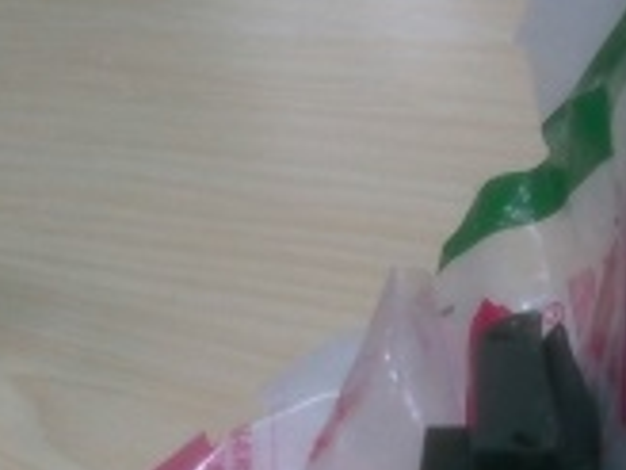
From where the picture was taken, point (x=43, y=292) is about thirty-two centimetres away.
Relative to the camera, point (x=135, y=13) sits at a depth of fifty centimetres.
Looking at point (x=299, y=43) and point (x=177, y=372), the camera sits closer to point (x=177, y=372).
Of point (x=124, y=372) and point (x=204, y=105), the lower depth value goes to point (x=124, y=372).
